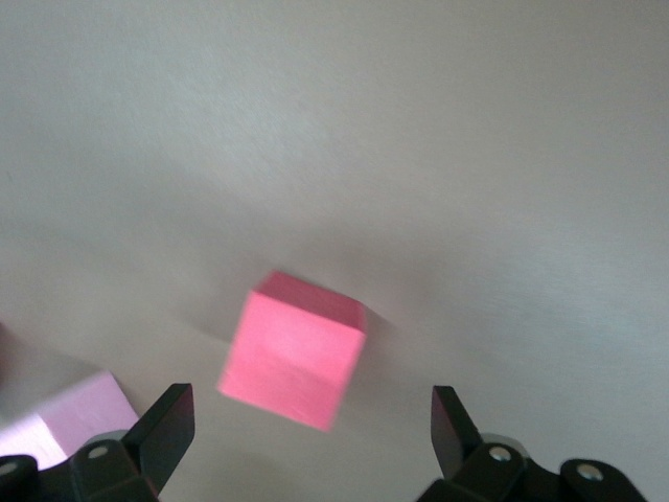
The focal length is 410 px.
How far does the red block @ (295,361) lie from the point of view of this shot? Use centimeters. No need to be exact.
I'd say 21 centimeters.
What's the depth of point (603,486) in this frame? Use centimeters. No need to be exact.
The depth is 9 centimeters.
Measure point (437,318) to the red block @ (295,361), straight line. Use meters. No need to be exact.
Roughly 0.10 meters.
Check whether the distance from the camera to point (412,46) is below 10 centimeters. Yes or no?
No.
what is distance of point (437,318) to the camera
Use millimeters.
Depth: 266 millimeters.
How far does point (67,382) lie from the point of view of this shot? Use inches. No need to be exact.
The depth is 11 inches.
